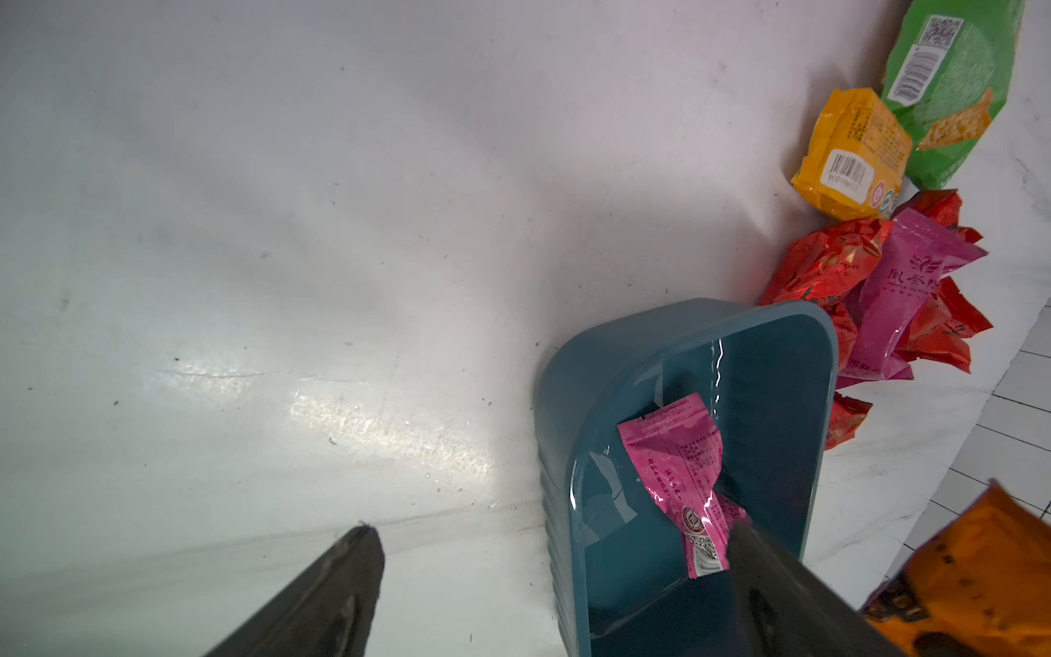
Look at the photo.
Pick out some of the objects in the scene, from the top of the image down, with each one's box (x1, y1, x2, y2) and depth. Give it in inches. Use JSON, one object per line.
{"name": "yellow snack package", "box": [792, 88, 913, 221], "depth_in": 8.3}
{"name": "red snack packet", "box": [896, 189, 983, 244], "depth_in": 9.8}
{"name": "pink snack packet", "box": [840, 209, 988, 381], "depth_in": 9.5}
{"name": "red snack packet", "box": [759, 218, 893, 309], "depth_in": 8.5}
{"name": "red snack packet", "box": [896, 277, 992, 373], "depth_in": 11.2}
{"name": "blue plastic bin", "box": [535, 299, 838, 657], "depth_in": 8.8}
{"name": "red snack packet", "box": [823, 303, 858, 371], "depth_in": 9.7}
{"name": "red snack packet", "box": [825, 393, 873, 451], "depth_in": 10.4}
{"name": "pink snack packet", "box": [617, 394, 744, 579], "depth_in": 8.3}

